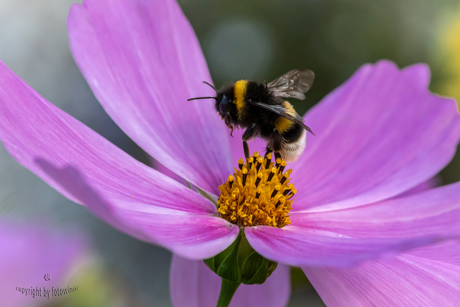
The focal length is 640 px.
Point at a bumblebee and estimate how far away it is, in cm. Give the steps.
Pixel: (267, 112)
Endpoints: (188, 99), (311, 130)
Size in the image = √((311 - 188)² + (130 - 99)²) = 127 px
True size ≈ 1.9 cm
Depth = focal length × true size / size in the image = 640 × 1.9 / 127 = 9.6 cm
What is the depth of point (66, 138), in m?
0.08
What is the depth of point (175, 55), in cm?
9.9
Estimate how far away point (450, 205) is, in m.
0.09
